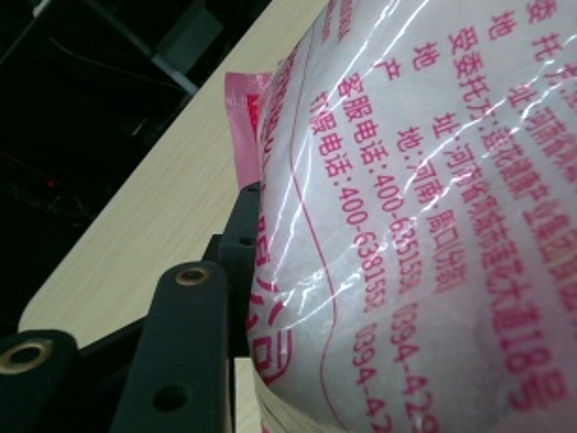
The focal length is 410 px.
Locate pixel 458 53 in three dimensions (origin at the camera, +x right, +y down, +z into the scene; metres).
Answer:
(0.032, -0.031, 0.075)

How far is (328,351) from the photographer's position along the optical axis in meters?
0.070

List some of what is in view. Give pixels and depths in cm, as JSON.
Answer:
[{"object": "bag", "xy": [495, 205], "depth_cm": 6.3}]

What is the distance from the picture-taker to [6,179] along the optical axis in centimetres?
168.8

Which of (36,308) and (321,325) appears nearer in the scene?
(321,325)

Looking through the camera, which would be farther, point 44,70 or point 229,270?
point 44,70

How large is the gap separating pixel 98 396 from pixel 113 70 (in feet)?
5.691

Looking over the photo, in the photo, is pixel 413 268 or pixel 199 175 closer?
pixel 413 268

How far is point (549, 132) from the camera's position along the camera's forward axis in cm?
6.4

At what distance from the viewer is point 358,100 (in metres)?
0.082

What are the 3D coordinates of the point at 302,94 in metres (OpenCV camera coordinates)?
(0.003, -0.028, 0.092)

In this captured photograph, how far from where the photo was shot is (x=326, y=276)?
7.7 cm

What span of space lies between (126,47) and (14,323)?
1.000 meters

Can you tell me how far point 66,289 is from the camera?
1.458 feet

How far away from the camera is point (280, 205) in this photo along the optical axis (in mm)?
88

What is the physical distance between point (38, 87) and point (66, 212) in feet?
1.836

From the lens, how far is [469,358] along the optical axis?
0.182 feet
